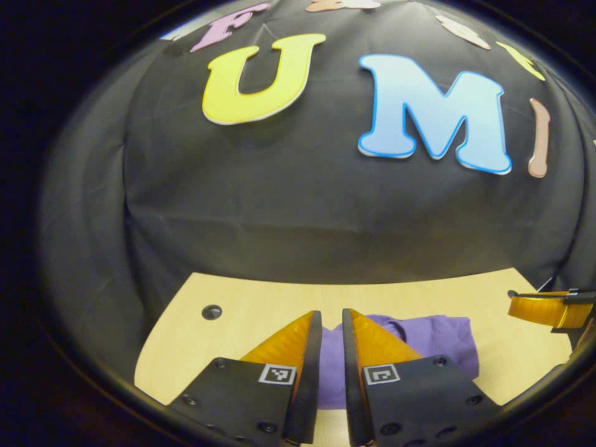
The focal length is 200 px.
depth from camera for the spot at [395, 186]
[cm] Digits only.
39.9
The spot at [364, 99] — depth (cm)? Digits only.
36.3
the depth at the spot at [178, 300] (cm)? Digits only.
49.9
